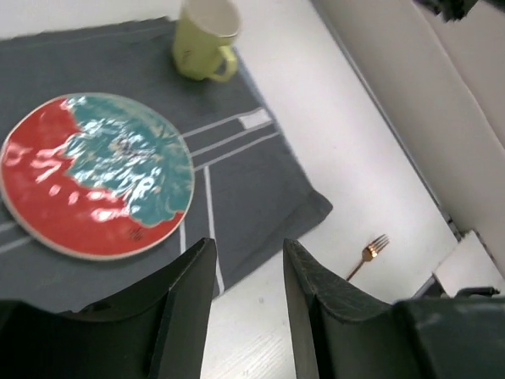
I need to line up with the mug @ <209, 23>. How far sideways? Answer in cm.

Left by 6.2 cm.

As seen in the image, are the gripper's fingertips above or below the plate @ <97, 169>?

Below.

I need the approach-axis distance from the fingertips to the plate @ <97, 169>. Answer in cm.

21.3 cm.

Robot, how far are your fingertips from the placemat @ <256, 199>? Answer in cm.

35.8 cm.

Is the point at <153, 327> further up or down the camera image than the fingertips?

Down.

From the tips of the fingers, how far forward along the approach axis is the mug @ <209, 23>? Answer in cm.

40.2 cm.

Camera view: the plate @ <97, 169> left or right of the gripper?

Left.

